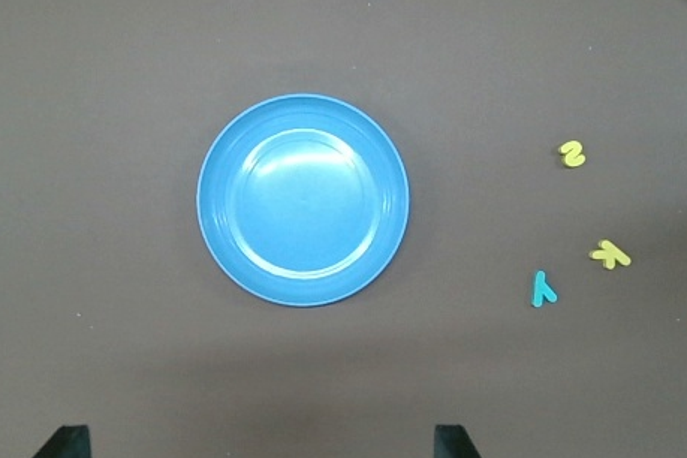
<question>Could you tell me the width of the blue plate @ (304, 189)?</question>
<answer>19.6cm.</answer>
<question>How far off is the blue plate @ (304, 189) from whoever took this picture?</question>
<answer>55.6cm.</answer>
